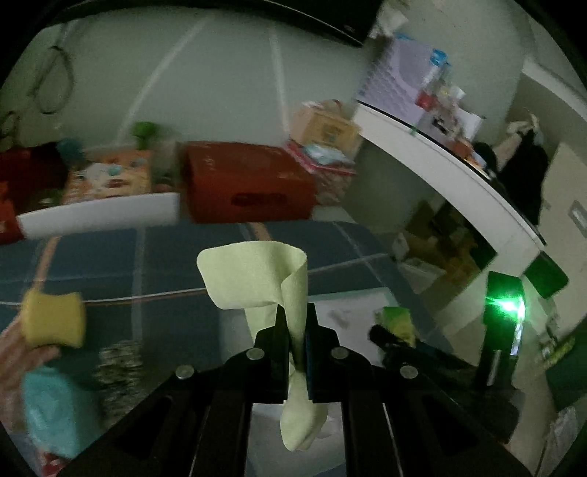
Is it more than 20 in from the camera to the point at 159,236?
nope

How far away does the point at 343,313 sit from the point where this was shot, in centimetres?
Approximately 34.6 cm.

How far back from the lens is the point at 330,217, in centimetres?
About 72.4 cm.

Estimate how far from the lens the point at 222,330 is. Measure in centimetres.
Depth: 26.6 cm.

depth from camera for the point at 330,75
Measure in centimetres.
I'd estimate 57.8 cm.

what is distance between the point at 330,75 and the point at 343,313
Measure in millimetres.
Best guess: 730 mm.

